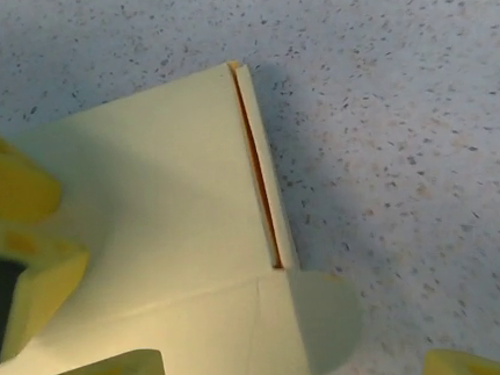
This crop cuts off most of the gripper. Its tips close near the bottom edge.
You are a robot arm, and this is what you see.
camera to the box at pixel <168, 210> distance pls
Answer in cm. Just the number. 17.8
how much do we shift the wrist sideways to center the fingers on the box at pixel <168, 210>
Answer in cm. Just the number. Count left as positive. 4.8
